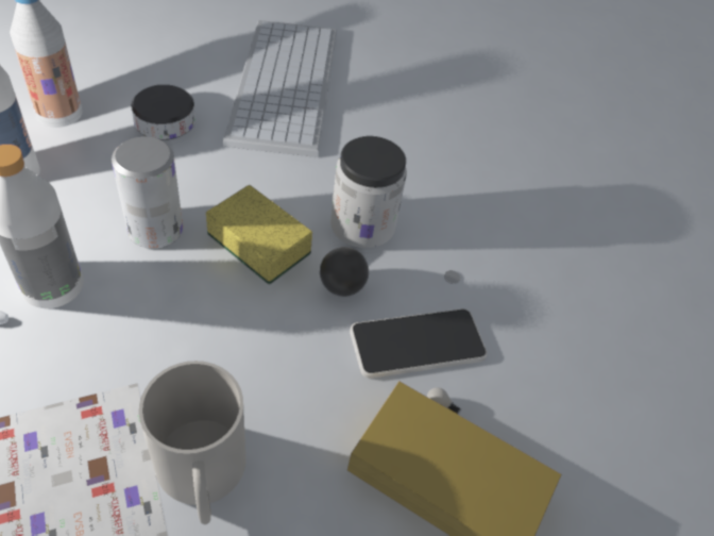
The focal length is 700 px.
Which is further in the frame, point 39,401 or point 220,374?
point 39,401

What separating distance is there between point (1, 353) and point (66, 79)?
1.261 ft

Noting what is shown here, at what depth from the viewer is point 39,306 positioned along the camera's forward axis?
754 mm

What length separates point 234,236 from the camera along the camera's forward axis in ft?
2.63

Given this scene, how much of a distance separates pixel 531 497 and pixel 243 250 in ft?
1.32

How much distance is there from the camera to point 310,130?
0.96 m

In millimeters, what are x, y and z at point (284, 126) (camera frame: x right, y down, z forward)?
(-101, -196, 965)

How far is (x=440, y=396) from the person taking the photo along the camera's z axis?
28.11 inches

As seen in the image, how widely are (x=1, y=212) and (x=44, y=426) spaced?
21.1 centimetres

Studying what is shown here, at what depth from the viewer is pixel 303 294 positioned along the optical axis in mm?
806

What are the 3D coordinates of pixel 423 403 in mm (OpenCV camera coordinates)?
(65, 132, 686)

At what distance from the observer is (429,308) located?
81.1 cm

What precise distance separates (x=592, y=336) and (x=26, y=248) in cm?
61.8

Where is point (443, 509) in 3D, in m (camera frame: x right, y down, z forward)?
(0.076, 0.213, 0.621)

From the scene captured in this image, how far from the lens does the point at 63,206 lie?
0.85 metres

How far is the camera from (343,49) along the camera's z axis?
1126 mm

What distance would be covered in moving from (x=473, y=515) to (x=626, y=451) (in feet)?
0.66

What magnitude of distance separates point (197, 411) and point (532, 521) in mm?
325

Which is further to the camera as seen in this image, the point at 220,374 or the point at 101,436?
the point at 101,436

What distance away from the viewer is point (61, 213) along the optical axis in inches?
27.39
